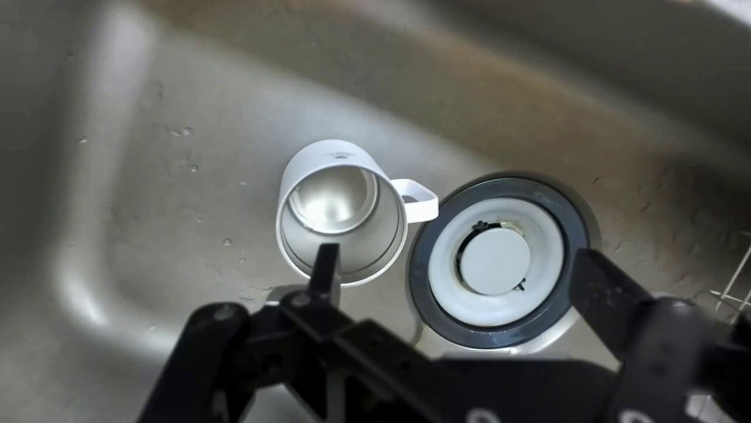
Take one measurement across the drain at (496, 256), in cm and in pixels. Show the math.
Actual size ≈ 18.5 cm
Opposite edges: (470, 346), (521, 177)
Size in pixels = √((521 - 470)² + (346 - 177)²) = 177 px
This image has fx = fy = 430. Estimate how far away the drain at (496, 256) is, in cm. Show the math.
Depth = focal length · actual size / size in pixels = 430 · 18.5 / 177 = 44.9 cm
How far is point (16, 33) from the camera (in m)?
0.24
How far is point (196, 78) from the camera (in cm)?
32.3
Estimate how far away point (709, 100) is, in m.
0.38
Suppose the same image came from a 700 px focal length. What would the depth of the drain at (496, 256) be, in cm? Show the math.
Depth = focal length · actual size / size in pixels = 700 · 18.5 / 177 = 73.2 cm
